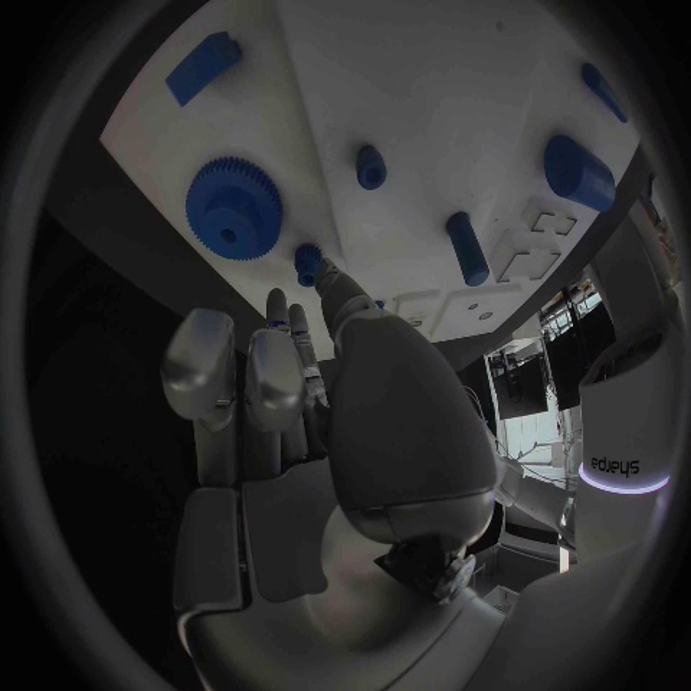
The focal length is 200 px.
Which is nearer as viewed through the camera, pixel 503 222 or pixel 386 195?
pixel 386 195

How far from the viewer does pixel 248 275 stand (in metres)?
0.158

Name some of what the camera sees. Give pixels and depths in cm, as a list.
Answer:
- small blue peg (307,262): 13.4 cm
- blue gear (231,209): 8.3 cm

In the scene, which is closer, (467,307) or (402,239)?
(402,239)

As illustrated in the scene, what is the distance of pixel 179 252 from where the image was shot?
0.122m

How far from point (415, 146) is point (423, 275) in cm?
12.0

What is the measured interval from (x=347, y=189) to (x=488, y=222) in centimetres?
11.8

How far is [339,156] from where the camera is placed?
7.5 centimetres

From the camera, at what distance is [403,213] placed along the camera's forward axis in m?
0.104

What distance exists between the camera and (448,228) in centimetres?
10.8

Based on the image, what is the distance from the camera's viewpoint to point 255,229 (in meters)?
0.099

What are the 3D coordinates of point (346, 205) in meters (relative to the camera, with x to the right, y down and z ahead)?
(0.003, -0.064, 0.100)

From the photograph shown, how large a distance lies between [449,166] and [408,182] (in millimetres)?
24

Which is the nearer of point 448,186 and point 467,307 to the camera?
point 448,186

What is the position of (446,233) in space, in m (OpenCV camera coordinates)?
(0.074, -0.062, 0.115)

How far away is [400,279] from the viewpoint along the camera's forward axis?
0.184 m

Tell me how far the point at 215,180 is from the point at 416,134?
4.00 inches

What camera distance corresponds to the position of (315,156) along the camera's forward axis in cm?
8.4
